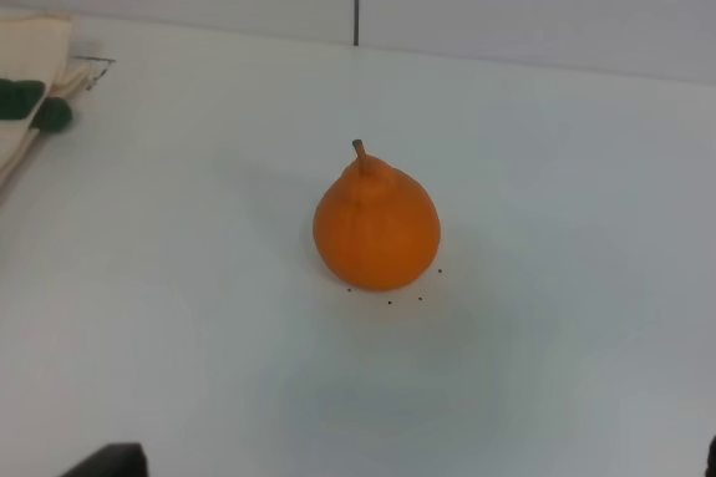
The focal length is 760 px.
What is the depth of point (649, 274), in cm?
52.2
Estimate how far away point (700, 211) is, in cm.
56.7
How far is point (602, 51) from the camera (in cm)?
67.1
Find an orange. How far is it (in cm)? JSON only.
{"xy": [375, 231], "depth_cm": 45.6}
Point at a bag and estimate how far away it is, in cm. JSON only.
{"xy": [31, 56], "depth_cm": 61.8}
